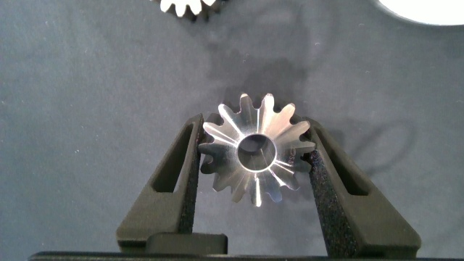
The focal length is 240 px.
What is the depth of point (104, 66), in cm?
15.3
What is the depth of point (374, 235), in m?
0.064
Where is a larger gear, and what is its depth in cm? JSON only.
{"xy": [266, 148], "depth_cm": 11.4}
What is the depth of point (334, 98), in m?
0.151
